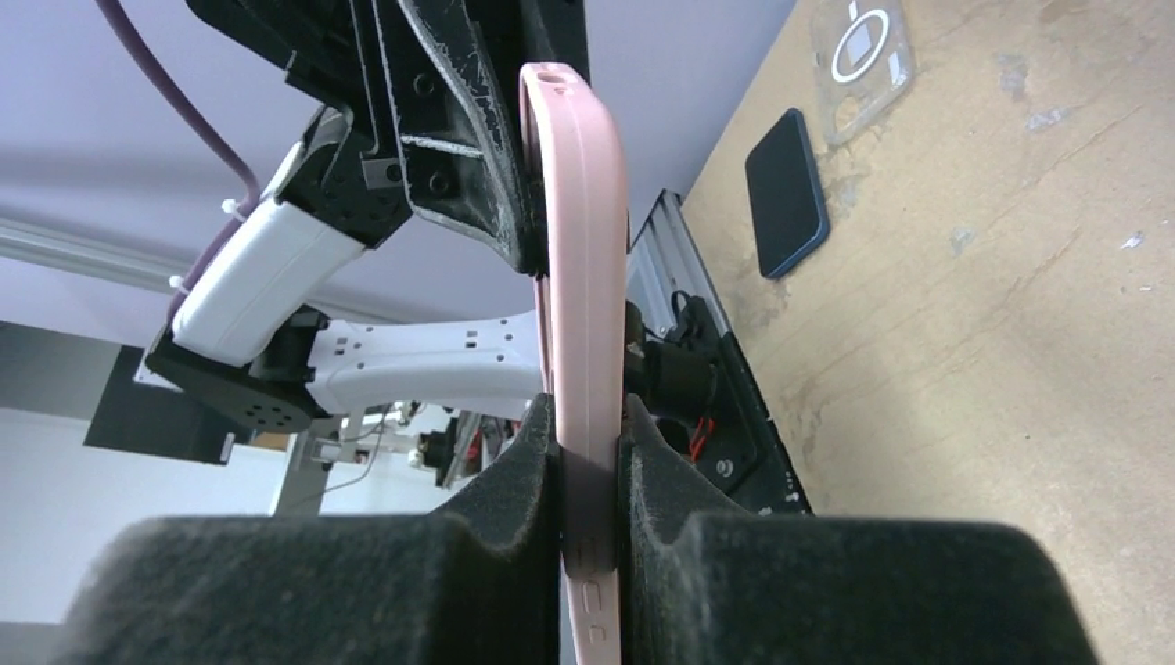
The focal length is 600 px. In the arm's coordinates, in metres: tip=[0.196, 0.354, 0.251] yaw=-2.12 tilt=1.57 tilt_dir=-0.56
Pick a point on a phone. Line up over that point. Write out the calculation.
Phone: pixel (789, 214)
Spot straight below the gripper: (1167, 544)
Gap right in the image ≈ -0.103 m
Gap up in the image ≈ 0.298 m
Image right, in the arm's axes = (cos(yaw), sin(yaw)) = (cos(-2.12), sin(-2.12)) = (-0.522, -0.853)
Image up, in the arm's axes = (-sin(yaw), cos(yaw)) = (0.853, -0.522)
Move = gap right * image right + gap up * image up = -0.103 * (-0.522, -0.853) + 0.298 * (0.853, -0.522) = (0.308, -0.068) m
New position = tip + move = (0.196, 0.354) + (0.308, -0.068) = (0.504, 0.286) m
Distance to move = sqrt(0.308^2 + (-0.068)^2) = 0.315 m
Lined up already (within 0.02 m)? 0.315 >= 0.02, so no
